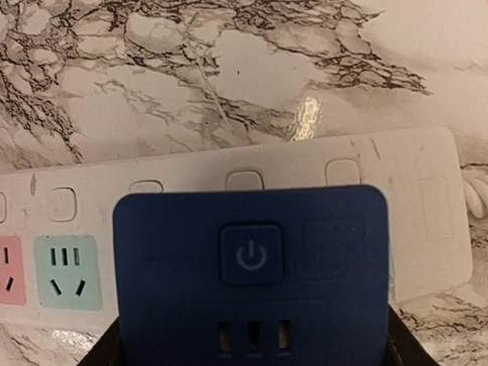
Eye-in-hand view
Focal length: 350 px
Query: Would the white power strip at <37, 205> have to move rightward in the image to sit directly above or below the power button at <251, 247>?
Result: yes
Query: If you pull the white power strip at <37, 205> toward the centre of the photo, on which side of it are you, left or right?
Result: right
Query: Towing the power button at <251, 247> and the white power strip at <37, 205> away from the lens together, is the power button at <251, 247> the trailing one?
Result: yes
